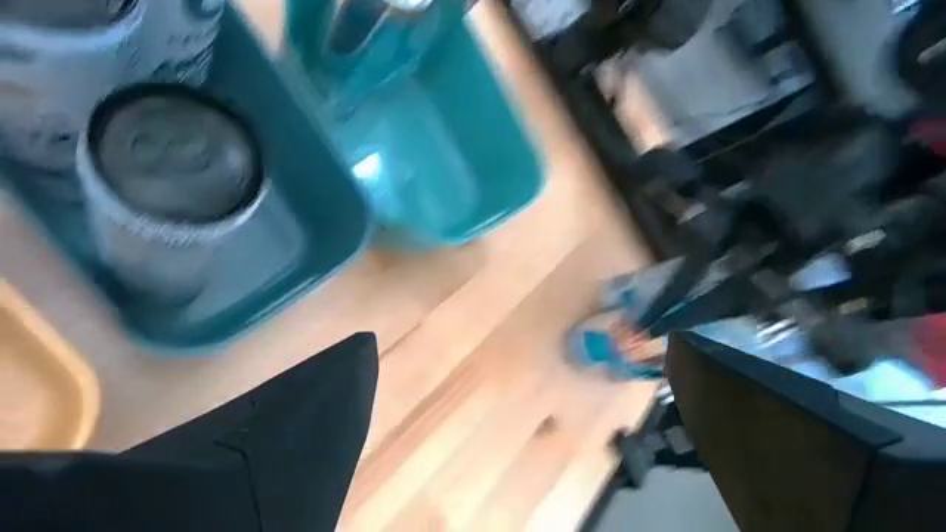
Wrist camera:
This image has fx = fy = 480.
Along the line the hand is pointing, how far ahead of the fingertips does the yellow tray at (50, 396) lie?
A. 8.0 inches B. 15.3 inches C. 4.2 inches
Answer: C
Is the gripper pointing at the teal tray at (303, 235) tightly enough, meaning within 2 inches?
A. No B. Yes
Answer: A
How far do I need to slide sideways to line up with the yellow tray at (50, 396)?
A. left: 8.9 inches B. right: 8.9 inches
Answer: A
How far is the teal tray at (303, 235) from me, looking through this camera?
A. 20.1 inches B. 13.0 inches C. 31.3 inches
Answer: B
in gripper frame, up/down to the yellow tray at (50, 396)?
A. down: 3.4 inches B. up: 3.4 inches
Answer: A
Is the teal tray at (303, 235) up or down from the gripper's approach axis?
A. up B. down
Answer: B
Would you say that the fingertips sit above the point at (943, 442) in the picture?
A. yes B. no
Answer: A
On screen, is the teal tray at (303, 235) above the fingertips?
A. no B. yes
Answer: B
